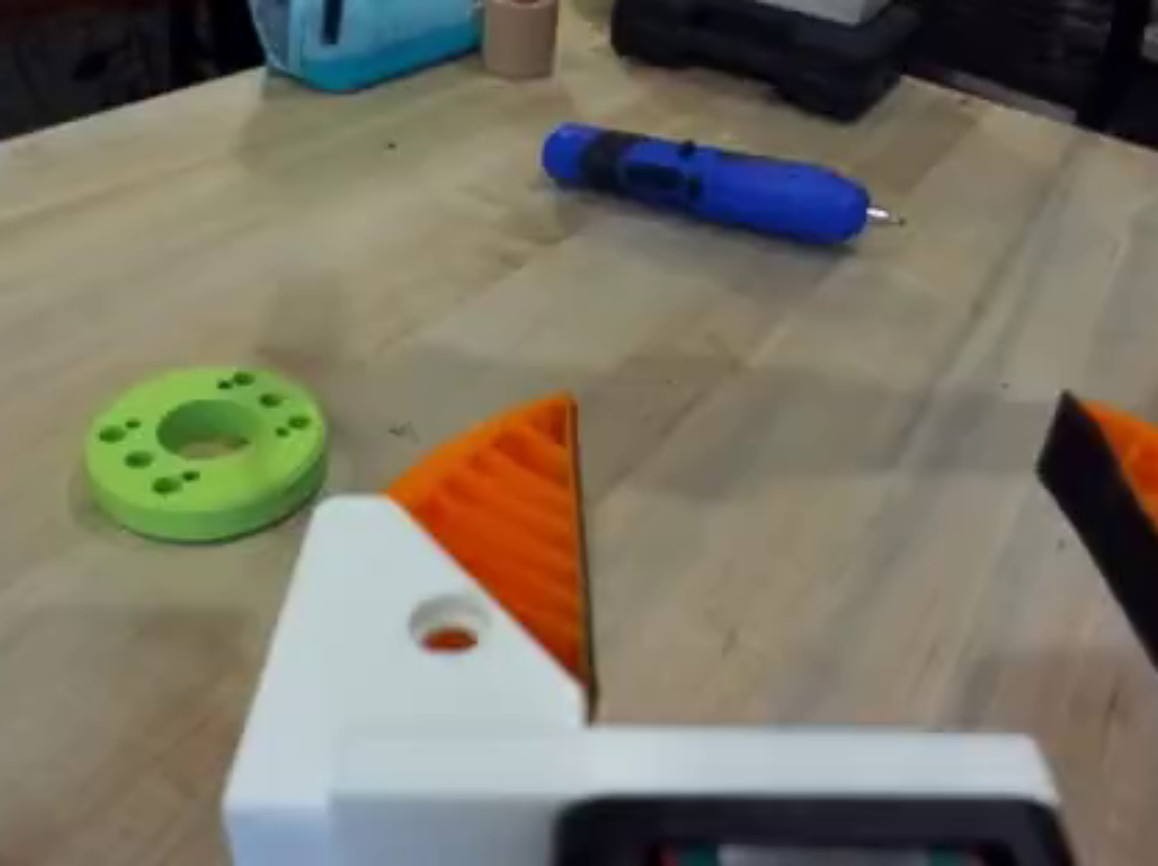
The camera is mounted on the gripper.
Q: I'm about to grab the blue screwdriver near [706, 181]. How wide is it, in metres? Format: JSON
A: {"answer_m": 0.045}
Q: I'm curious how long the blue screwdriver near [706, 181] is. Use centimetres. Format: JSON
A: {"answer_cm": 20.7}
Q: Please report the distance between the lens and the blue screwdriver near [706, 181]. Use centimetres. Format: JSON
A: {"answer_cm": 61.3}
